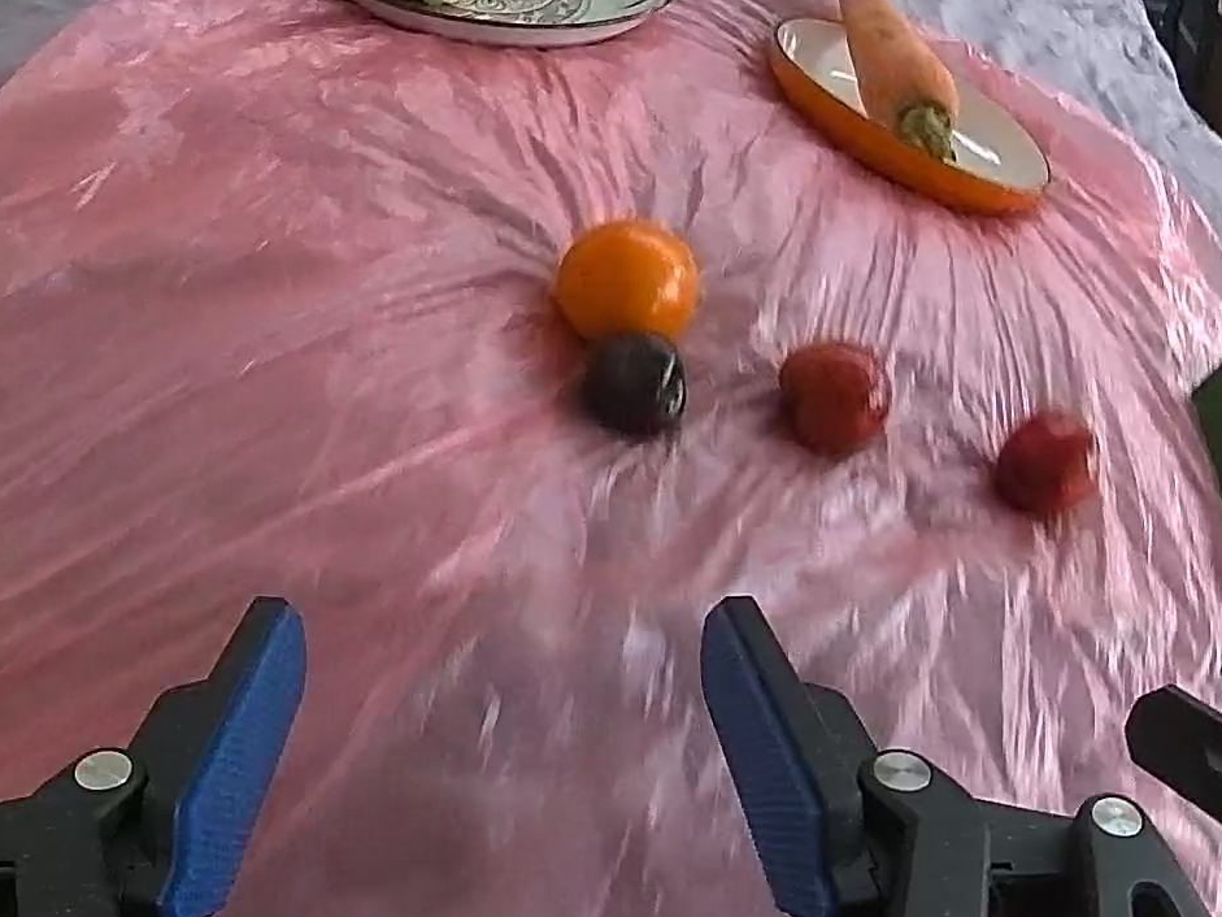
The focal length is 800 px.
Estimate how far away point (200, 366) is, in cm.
17.6
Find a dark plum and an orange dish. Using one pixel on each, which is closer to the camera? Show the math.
Dark plum: pixel (633, 382), depth: about 19.6 cm
Orange dish: pixel (987, 187), depth: about 30.9 cm
Compare the depths: 19.6 < 30.9
Closer: dark plum
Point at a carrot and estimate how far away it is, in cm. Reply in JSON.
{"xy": [896, 57], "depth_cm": 32.7}
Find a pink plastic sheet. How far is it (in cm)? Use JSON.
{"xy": [234, 337], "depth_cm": 18.3}
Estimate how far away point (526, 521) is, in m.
0.177
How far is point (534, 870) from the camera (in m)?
0.130
